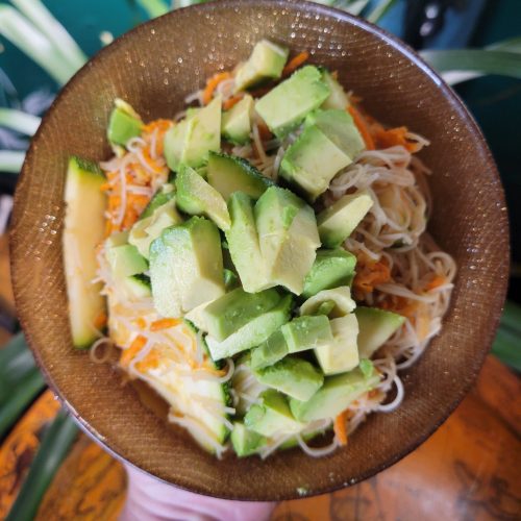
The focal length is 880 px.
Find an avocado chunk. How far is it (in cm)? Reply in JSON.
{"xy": [286, 238], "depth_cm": 32.0}
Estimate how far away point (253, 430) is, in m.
0.357
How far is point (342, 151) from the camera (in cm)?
33.3
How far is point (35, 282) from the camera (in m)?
0.362
